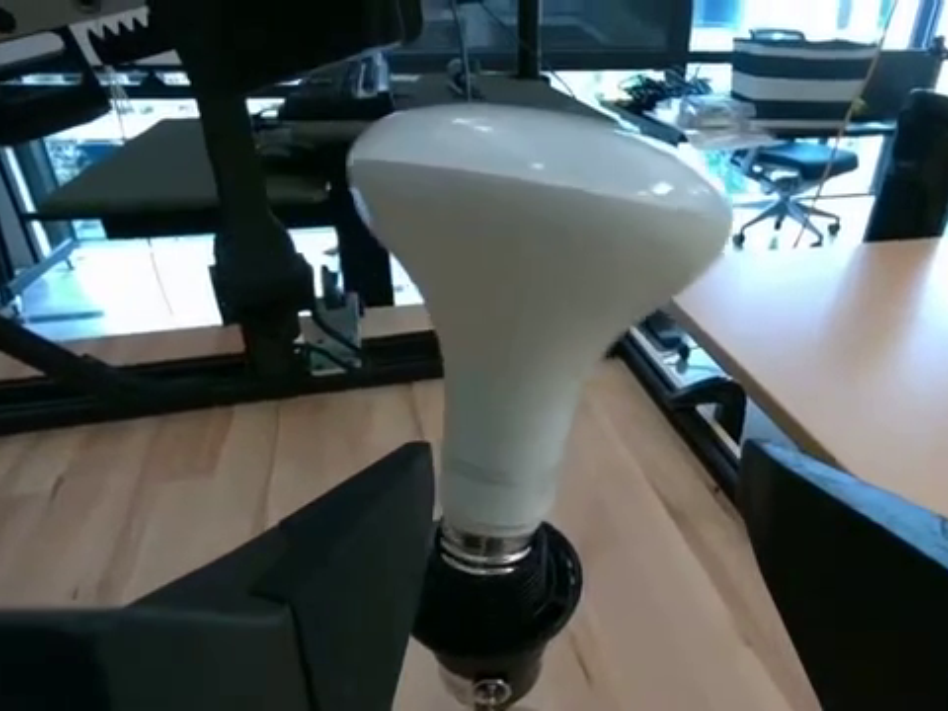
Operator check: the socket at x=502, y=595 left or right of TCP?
Looks like left.
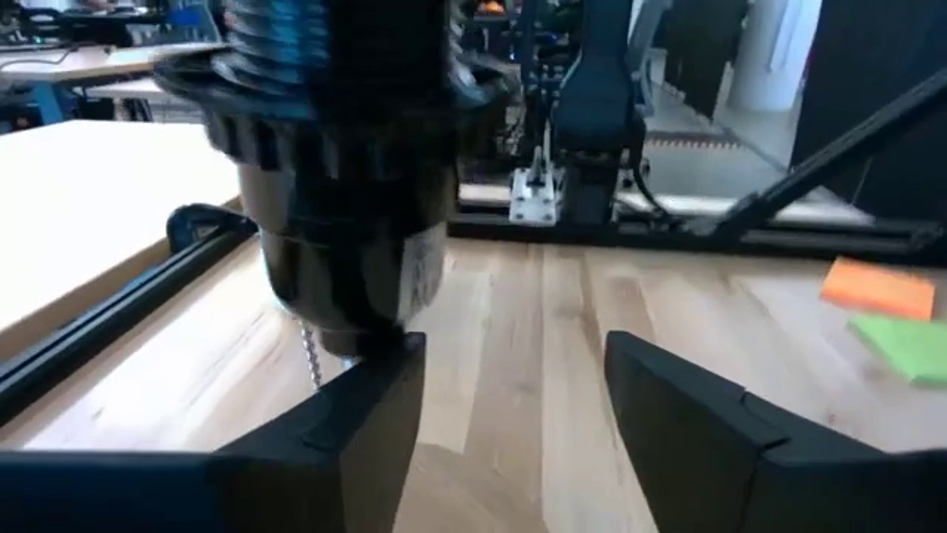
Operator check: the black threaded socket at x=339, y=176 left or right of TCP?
Looks like left.
